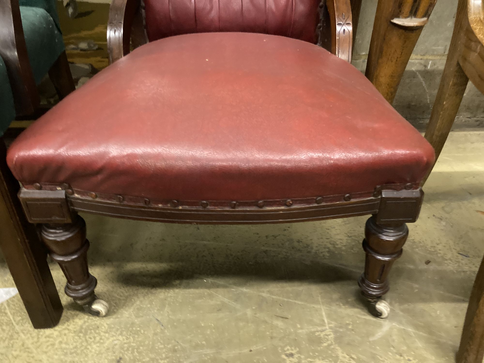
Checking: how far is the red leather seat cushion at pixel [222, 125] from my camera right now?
Roughly 66.3 cm
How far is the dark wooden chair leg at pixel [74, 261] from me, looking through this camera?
Roughly 78.6 cm
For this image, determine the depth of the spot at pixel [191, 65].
Roughly 77.6 cm
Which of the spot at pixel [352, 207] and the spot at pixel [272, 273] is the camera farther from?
The spot at pixel [272, 273]
